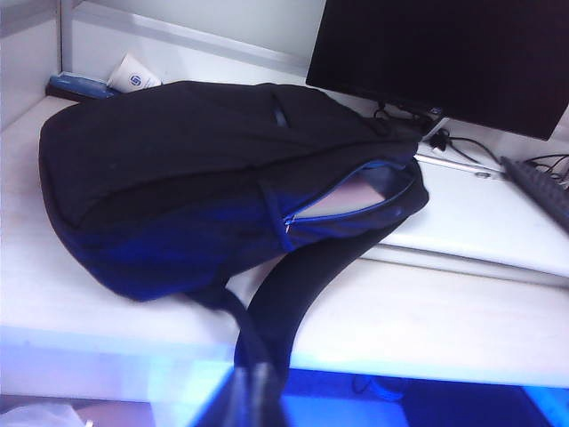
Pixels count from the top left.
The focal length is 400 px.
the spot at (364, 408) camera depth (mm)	1219
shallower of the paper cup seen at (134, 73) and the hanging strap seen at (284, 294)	hanging strap
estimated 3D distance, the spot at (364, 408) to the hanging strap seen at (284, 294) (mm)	967
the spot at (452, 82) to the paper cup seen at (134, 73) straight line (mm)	608
